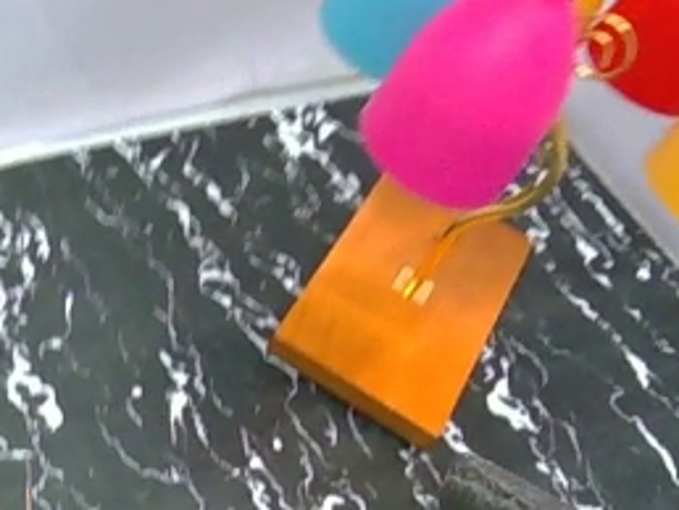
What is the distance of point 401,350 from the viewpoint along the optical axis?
682mm

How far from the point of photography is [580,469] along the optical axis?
2.305ft

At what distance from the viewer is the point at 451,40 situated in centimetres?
49.7

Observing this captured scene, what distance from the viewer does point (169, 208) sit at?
714 mm

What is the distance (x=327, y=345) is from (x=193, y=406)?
96mm

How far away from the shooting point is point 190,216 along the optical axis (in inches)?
28.24

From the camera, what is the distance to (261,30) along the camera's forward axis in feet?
2.621

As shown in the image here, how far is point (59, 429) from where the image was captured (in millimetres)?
570

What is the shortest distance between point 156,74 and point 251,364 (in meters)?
0.242

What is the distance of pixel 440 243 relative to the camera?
694 mm

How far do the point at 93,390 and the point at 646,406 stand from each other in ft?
1.293

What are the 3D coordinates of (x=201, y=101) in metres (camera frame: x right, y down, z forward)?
(-0.107, -0.116, 0.793)

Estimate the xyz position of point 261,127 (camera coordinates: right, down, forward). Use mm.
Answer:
(-62, -97, 804)

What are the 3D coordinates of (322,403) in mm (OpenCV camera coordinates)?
(-12, 94, 656)

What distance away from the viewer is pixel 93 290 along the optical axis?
0.644 m

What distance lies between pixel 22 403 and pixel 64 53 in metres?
0.252

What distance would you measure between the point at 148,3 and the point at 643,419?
44.5 cm
